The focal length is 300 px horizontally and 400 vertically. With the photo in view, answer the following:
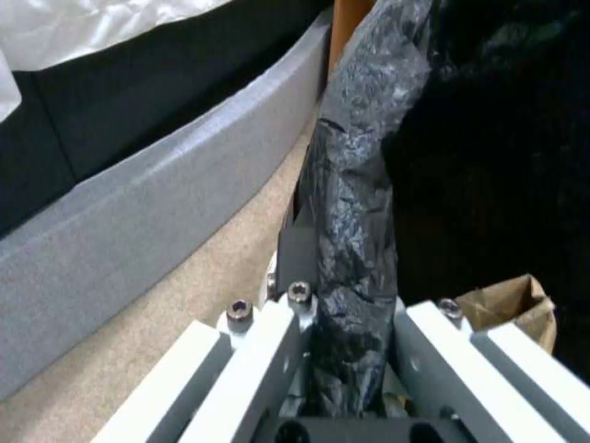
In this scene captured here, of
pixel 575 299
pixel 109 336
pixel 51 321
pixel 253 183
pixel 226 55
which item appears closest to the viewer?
pixel 575 299

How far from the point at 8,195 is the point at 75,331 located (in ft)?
0.63

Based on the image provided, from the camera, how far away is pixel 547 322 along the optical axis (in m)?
0.18

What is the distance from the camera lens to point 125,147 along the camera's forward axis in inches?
18.33

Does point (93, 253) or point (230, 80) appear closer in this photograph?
point (93, 253)

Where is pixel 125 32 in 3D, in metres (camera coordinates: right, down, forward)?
(-0.221, -0.183, 0.387)

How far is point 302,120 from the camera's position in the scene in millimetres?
855

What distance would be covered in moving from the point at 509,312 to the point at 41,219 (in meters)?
0.52

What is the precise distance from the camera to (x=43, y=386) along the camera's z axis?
44.4cm

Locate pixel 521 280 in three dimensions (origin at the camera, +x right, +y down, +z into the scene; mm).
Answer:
(149, 30, 195)

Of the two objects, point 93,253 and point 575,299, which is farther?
point 93,253

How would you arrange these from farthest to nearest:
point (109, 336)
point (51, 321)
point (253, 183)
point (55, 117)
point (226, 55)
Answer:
point (253, 183) → point (226, 55) → point (109, 336) → point (51, 321) → point (55, 117)

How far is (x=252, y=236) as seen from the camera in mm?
645

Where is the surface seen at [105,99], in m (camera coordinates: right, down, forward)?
(-0.265, -0.126, 0.415)

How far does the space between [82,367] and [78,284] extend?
0.10 metres

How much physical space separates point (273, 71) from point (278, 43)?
0.216 feet

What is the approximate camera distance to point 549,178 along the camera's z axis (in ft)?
0.60

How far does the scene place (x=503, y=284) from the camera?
20.2 cm

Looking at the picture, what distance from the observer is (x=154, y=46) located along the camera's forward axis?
1.457 ft

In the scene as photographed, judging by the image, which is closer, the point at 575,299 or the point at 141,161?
the point at 575,299

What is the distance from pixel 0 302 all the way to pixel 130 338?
0.17 metres

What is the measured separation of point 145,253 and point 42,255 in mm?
148

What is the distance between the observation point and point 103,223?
17.39 inches
